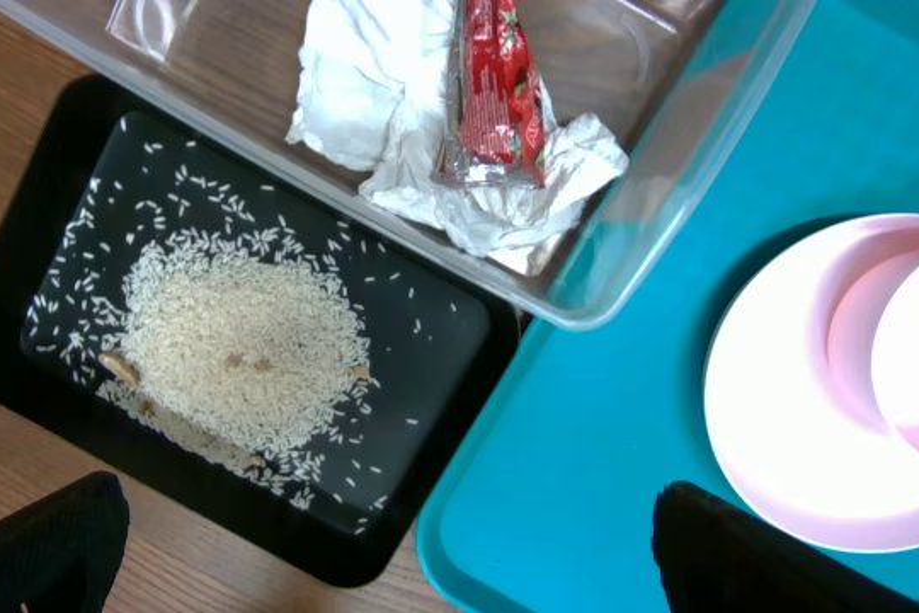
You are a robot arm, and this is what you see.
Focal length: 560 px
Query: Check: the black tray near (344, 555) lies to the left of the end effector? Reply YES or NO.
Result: YES
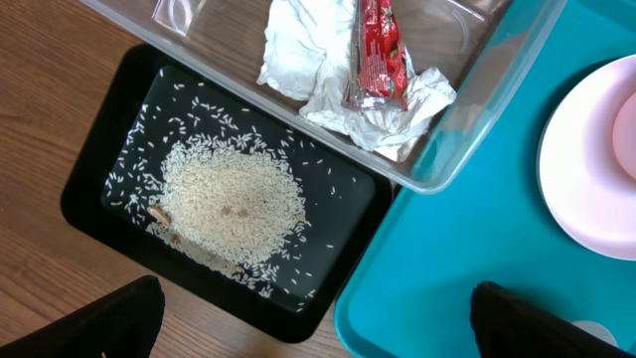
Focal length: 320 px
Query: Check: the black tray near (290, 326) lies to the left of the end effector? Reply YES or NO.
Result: YES
